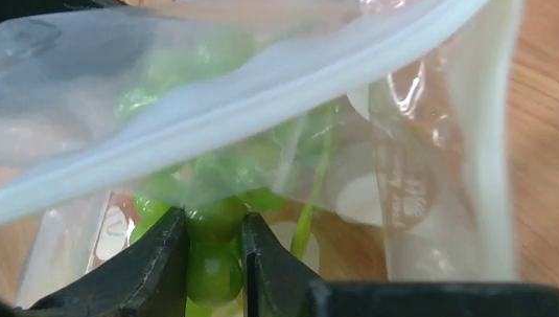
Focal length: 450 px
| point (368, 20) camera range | 0.166 metres |
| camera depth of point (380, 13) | 0.167 metres |
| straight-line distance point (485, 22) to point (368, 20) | 0.039 metres |
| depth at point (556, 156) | 0.128 metres |
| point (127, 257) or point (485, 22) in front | point (127, 257) |
